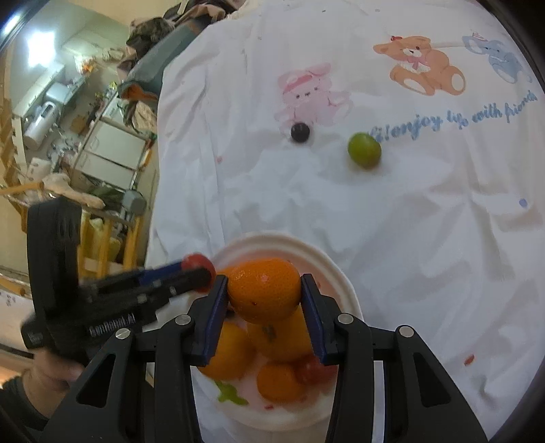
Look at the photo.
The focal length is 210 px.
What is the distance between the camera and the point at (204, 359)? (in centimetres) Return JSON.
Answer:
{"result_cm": 6.5}
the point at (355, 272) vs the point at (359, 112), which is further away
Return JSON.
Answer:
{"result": "point at (359, 112)"}
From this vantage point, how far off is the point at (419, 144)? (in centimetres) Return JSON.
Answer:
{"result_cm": 14.3}
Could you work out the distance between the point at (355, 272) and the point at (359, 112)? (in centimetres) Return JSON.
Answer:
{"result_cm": 17.0}
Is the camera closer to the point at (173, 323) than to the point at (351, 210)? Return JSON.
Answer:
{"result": true}
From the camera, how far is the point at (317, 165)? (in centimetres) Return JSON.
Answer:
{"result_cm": 21.2}
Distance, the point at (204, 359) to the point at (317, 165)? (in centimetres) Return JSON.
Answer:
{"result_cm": 20.2}
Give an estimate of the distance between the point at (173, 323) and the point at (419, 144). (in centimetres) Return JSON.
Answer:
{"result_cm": 22.4}
